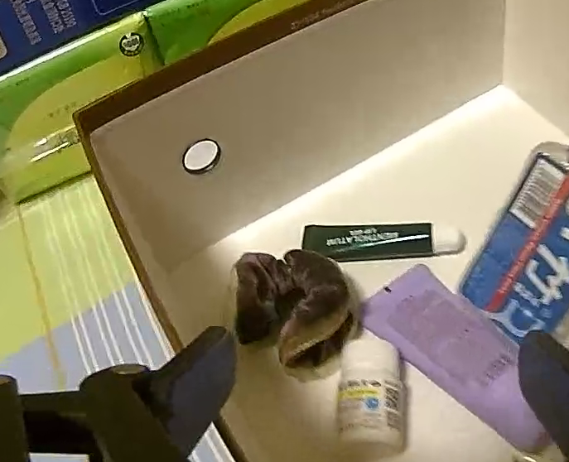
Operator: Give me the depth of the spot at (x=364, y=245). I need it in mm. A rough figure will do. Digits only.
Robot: 311
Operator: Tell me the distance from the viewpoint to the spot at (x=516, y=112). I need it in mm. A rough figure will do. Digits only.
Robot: 358
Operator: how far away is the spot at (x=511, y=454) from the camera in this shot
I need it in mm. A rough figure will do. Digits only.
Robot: 240
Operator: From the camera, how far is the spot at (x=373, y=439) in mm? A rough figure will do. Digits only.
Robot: 236
